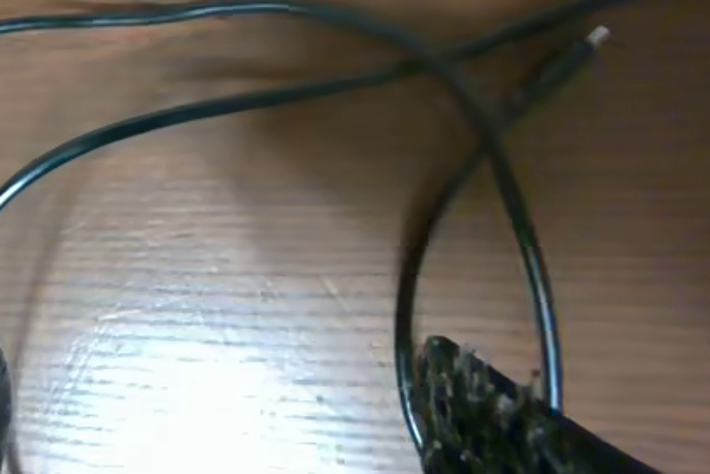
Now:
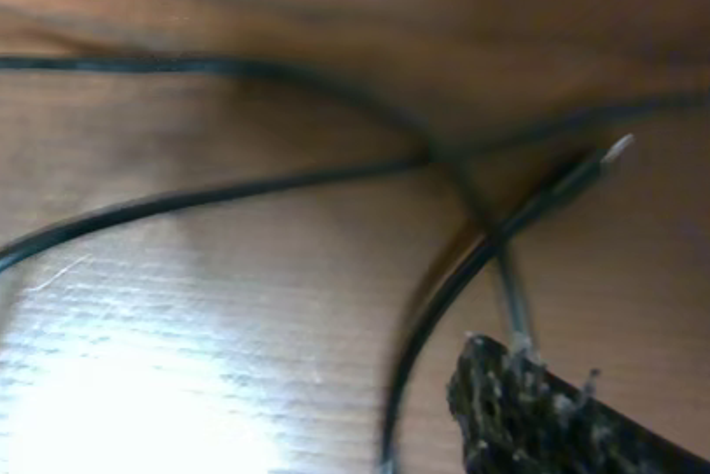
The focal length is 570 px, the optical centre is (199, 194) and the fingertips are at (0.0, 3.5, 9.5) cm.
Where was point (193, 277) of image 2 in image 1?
[210, 205]
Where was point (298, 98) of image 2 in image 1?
[292, 30]
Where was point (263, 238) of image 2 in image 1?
[270, 162]
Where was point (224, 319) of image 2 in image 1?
[241, 241]
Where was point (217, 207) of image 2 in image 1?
[224, 125]
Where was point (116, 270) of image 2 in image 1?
[141, 205]
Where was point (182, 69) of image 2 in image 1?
[187, 15]
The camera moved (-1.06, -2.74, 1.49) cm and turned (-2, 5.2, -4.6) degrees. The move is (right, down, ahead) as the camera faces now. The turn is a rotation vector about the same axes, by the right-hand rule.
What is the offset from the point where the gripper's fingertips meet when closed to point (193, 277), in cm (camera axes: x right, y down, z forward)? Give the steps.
In image 1: (210, 205)
Lens distortion: small
Without the rotation = (210, 205) rotated by (2, -5.2, 4.6) degrees = (158, 184)
Disparity in y = 184 - 277 = -93 px
Pixels from centre = 184 - 194 = -10 px
Depth = (focal length · move down - pixels from centre · move ahead) / disparity = (570 · (-2.74) - (-10) · 1.49) / (-93) = (-1561.8 - (-14.9)) / (-93) = -1546.9 / (-93) = 16.6 cm
Right of the camera = (x - centre x) · depth / focal length = (193 - 199) · 16.6 / 570 = -0.2 cm
Down from the camera = (y - centre y) · depth / focal length = (277 - 194) · 16.6 / 570 = 2.4 cm
Offset = (right, down, depth) - fingertips = (-0.2, 2.4, 16.6) - (0.0, 3.5, 9.5) = (-0.2, -1.1, 7.1) cm
If I closed now, would that point be between the fingertips? no
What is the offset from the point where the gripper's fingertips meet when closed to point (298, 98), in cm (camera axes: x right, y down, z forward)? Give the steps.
In image 1: (292, 30)
Lens distortion: small
Without the rotation = (292, 30) rotated by (2, -5.2, 4.6) degrees = (254, 16)
Disparity in y = 16 - 98 = -82 px
Pixels from centre = 16 - 194 = -178 px
Depth = (focal length · move down - pixels from centre · move ahead) / disparity = (570 · (-2.74) - (-178) · 1.49) / (-82) = (-1561.8 - (-265.22)) / (-82) = -1296.58 / (-82) = 15.8 cm
Right of the camera = (x - centre x) · depth / focal length = (298 - 199) · 15.8 / 570 = 2.7 cm
Down from the camera = (y - centre y) · depth / focal length = (98 - 194) · 15.8 / 570 = -2.7 cm
Offset = (right, down, depth) - fingertips = (2.7, -2.7, 15.8) - (0.0, 3.5, 9.5) = (2.7, -6.2, 6.3) cm
If I closed now, would that point be between the fingertips? no
